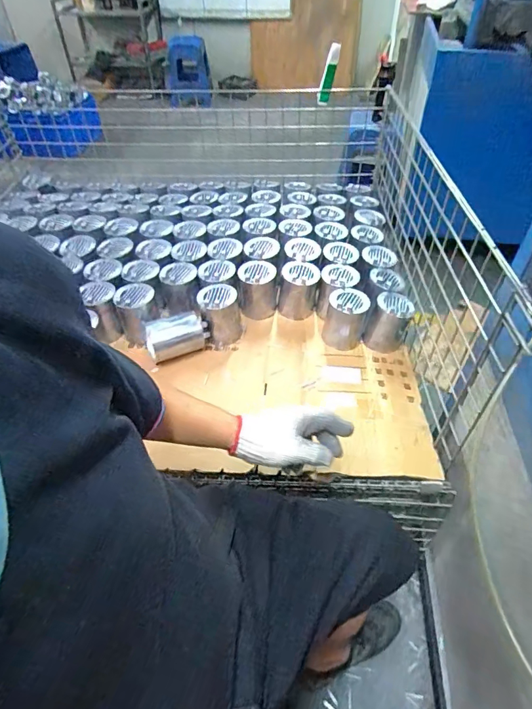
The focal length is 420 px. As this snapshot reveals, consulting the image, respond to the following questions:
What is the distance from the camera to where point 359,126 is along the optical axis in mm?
1231

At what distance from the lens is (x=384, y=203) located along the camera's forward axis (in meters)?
1.161

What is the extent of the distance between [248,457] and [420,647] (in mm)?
771

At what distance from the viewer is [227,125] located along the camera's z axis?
1285mm

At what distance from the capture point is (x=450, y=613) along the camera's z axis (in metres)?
1.001

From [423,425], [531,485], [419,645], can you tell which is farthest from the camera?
[419,645]

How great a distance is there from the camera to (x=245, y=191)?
4.211 feet

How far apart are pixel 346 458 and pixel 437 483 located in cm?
17.6

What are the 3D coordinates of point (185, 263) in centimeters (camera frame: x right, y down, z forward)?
(-19.0, -21.9, 101.0)

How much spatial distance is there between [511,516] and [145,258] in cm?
90.3

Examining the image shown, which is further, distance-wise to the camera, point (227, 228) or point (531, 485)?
point (227, 228)

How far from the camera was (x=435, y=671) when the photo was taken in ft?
2.889

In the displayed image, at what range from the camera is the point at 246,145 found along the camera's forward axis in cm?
128.2

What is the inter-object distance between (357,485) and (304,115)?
40.84 inches

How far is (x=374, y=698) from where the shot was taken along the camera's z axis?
96.3cm

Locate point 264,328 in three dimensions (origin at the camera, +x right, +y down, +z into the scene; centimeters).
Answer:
(-0.3, -6.3, 102.6)

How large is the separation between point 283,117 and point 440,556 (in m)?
1.262

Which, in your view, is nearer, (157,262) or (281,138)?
(157,262)

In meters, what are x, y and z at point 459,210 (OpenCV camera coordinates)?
(0.329, -0.246, 0.699)

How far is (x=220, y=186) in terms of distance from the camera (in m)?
1.328

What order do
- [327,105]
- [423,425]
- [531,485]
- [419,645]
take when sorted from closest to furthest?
[531,485]
[423,425]
[419,645]
[327,105]

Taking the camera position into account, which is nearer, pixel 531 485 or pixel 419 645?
pixel 531 485

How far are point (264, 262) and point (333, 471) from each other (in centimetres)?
50.6
